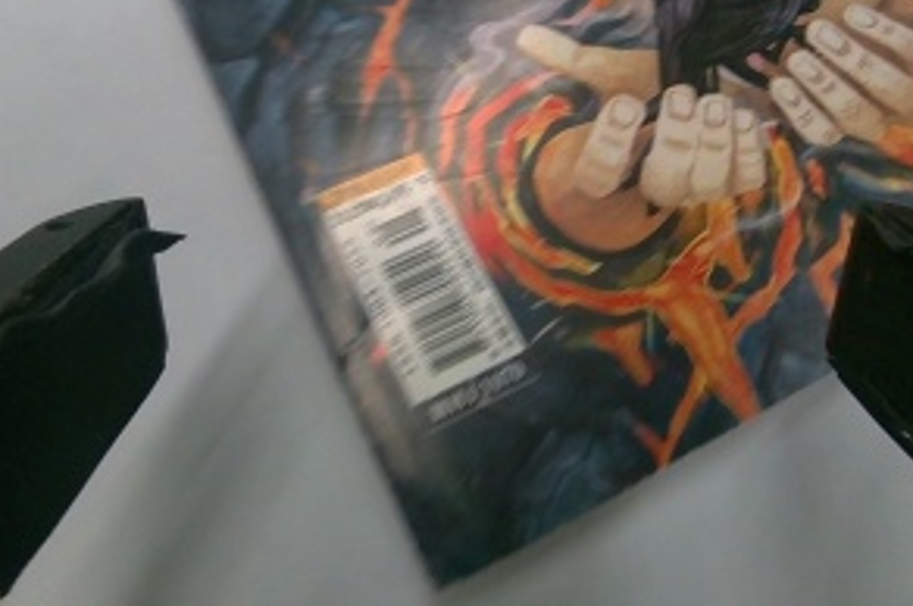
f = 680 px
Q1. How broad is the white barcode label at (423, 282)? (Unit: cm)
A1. 2.3cm

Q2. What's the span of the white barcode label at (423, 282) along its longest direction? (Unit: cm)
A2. 4.3cm

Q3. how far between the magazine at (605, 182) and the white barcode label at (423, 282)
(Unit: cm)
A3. 4.0cm

